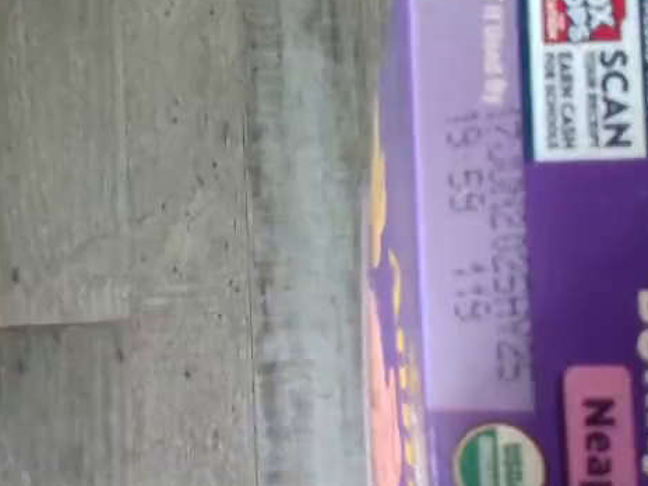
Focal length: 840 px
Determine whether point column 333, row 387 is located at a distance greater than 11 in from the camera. yes
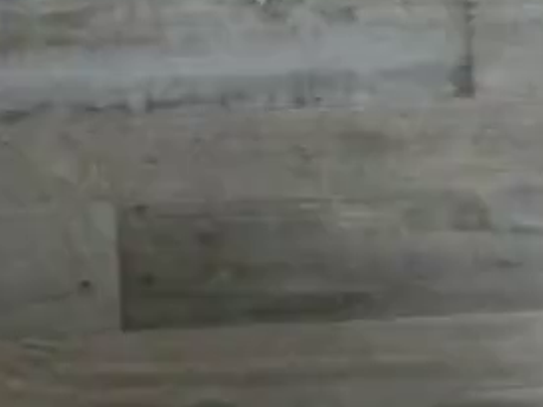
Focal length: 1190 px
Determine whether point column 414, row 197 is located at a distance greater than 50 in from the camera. no
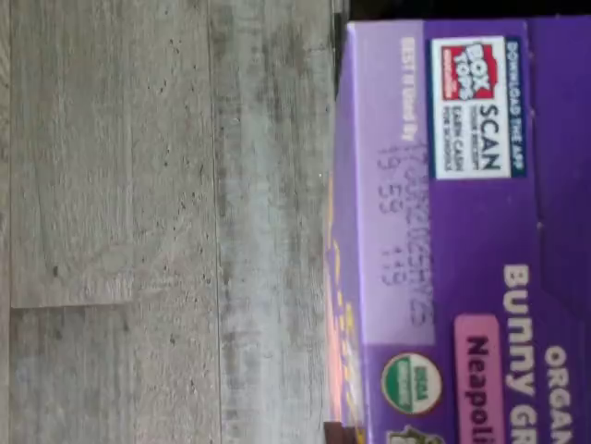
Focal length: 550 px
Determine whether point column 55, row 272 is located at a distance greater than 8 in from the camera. yes
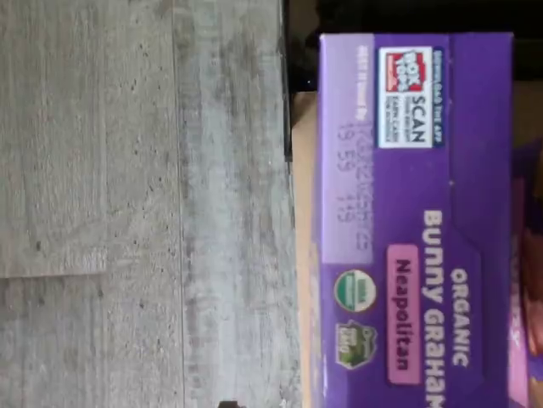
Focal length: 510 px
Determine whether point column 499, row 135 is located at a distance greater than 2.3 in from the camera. yes
